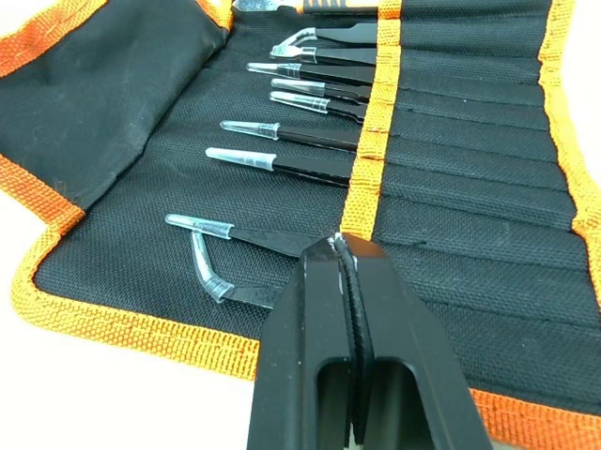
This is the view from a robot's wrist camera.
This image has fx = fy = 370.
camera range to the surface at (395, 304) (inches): 2.7
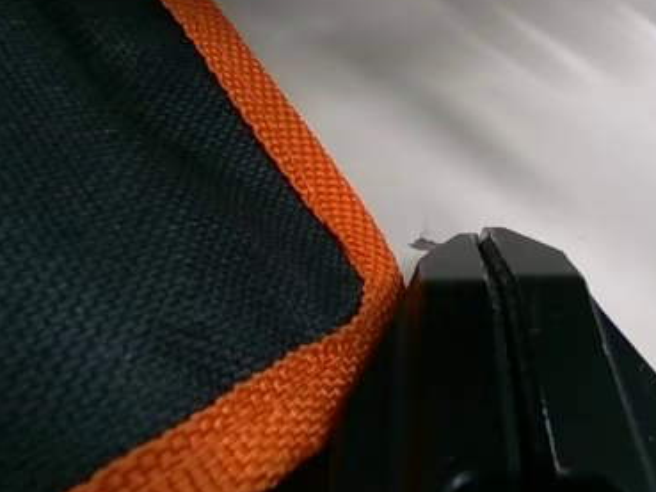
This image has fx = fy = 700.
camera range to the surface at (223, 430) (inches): 2.7
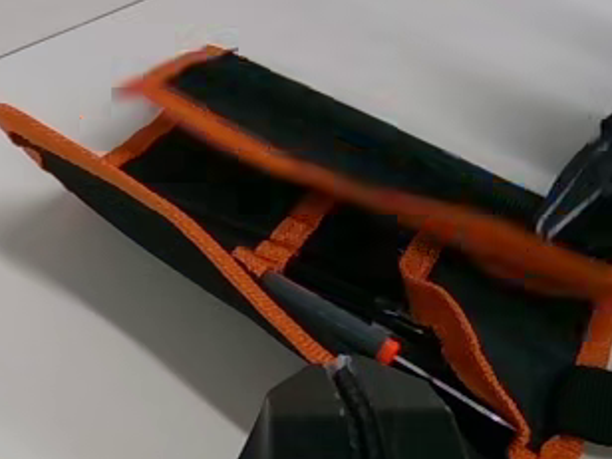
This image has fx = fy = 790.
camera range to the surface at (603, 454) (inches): 7.7
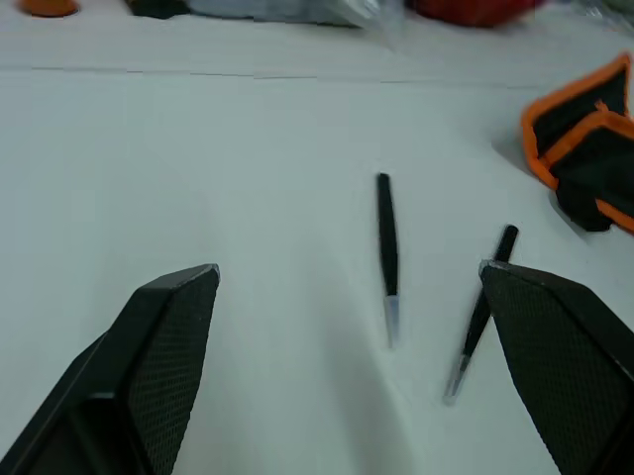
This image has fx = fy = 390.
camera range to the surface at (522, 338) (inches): 3.2
